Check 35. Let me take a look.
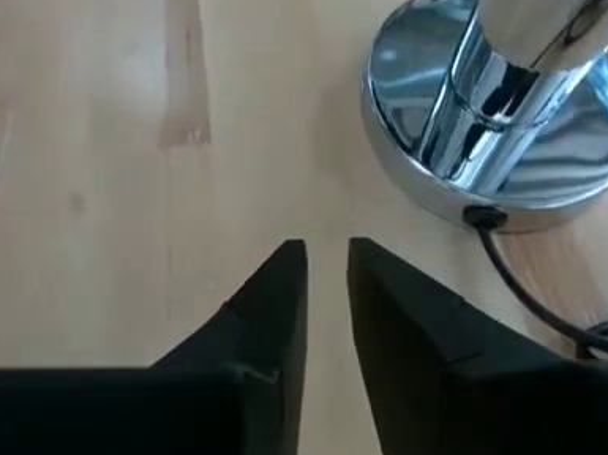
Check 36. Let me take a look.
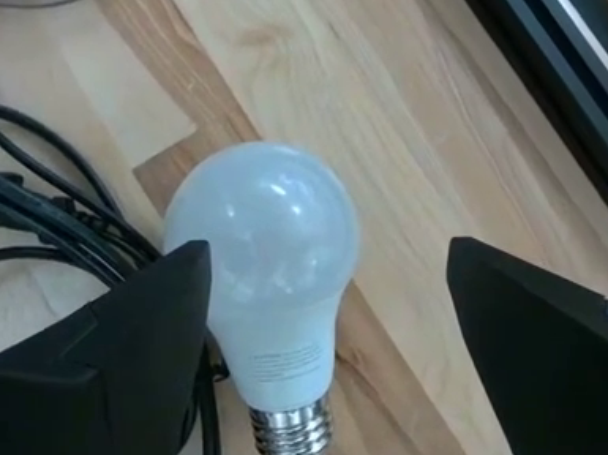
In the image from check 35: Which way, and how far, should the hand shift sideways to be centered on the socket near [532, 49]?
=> Right 0.054 m
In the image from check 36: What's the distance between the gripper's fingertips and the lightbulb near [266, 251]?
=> About 0.031 m
